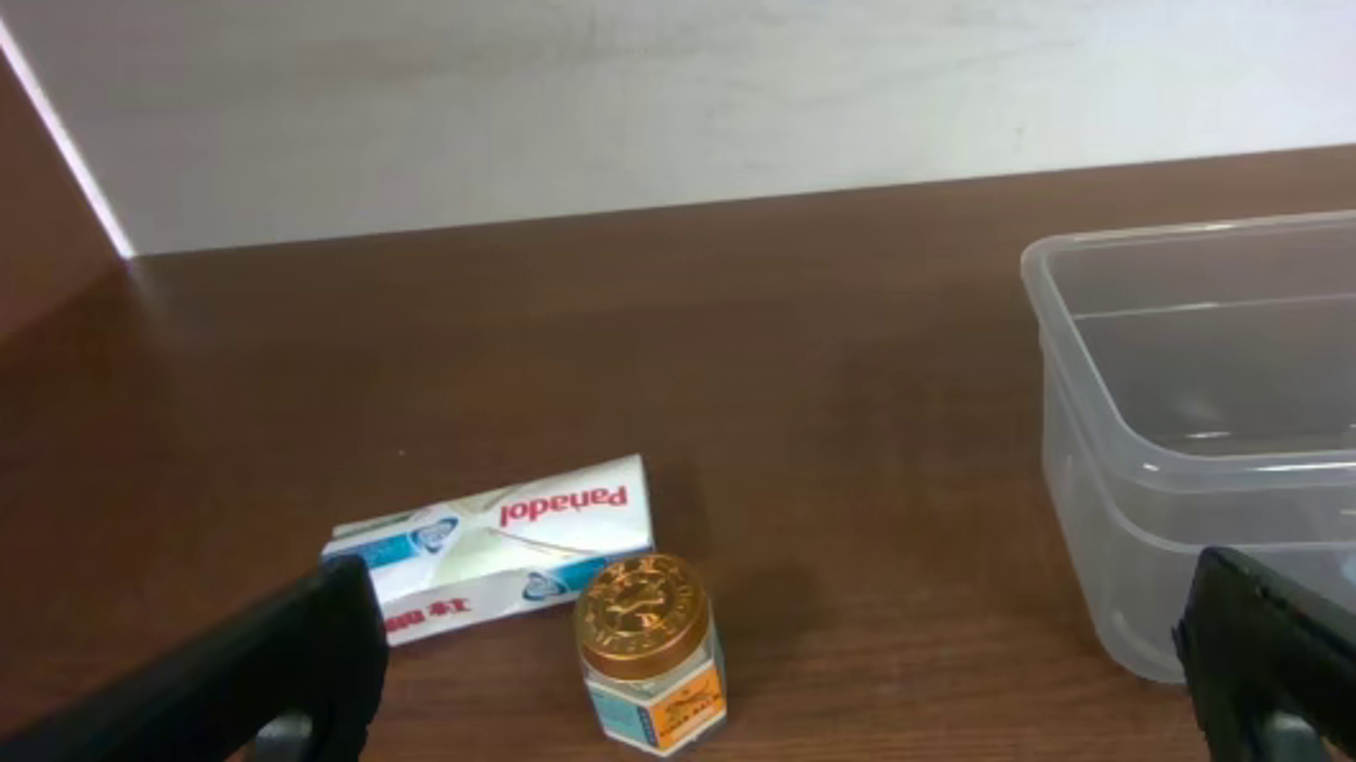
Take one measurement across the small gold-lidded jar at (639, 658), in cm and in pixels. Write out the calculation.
Actual size ≈ 4.0 cm
Opposite edges: (583, 671), (718, 640)
Apparent size = √((718 - 583)² + (671 - 640)²) = 139 px
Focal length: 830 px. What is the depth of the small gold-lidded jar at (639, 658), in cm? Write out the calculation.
Distance from the camera = focal length · actual size / apparent size = 830 · 4.0 / 139 = 23.9 cm
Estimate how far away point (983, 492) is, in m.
0.341
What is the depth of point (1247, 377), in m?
0.324
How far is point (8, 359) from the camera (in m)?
0.537
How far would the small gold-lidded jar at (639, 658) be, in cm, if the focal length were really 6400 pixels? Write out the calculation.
Distance from the camera = focal length · actual size / apparent size = 6400 · 4.0 / 139 = 184.2 cm
